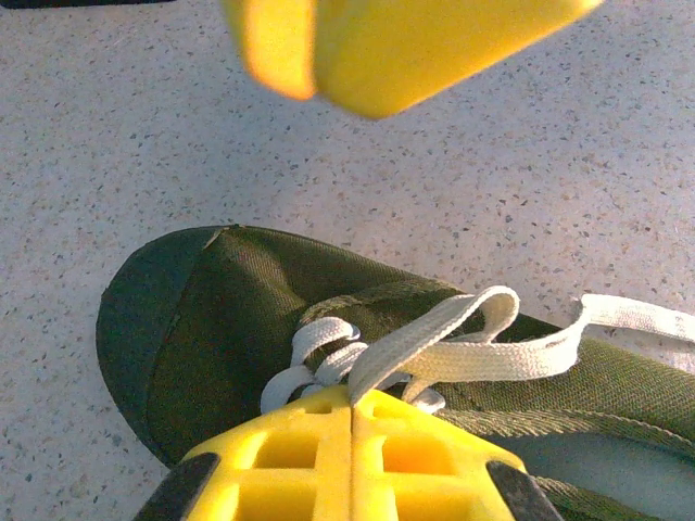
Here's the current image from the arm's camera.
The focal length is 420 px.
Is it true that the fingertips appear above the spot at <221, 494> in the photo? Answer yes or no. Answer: Yes.
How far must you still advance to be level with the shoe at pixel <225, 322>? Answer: 0.06 m along the approach axis.
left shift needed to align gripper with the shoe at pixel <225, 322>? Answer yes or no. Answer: yes
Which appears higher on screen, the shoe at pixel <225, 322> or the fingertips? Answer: In the image, the shoe at pixel <225, 322> appears higher than the fingertips.
